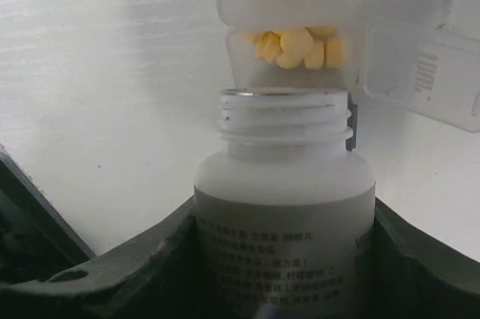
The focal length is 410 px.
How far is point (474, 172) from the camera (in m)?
0.196
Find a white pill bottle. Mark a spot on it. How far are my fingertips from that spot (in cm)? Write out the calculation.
Where the fingertips would meet: pixel (286, 197), depth ≈ 14.9 cm
White pill bottle: pixel (285, 198), depth ≈ 9.5 cm
Forward = object depth − fingertip depth = 9.5 − 14.9 = -5.4 cm
Right of the fingertips ≈ 0.0 cm
Down from the fingertips ≈ -0.6 cm
Total distance = √(forward² + right² + down²) = √((-5.4)² + 0.0² + (-0.6)²) = 5.4 cm
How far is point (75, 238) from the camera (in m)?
0.241
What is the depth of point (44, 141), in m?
0.175
